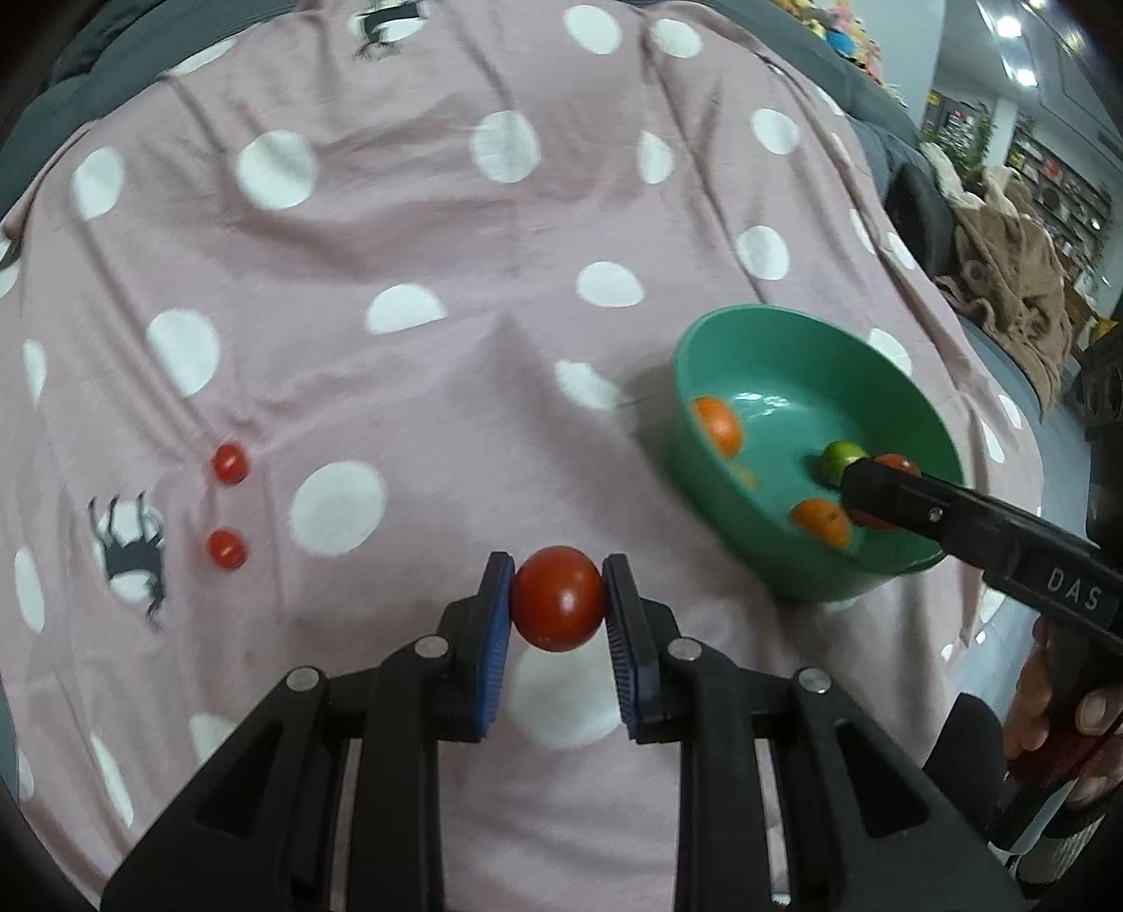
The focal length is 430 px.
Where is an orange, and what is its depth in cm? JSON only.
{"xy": [723, 428], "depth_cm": 24.6}
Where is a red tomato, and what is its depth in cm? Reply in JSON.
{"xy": [555, 590], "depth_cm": 10.4}
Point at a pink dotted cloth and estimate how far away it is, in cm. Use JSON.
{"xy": [422, 273], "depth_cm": 34.3}
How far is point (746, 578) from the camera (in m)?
0.184
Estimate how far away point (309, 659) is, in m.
0.180
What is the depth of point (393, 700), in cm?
6.2
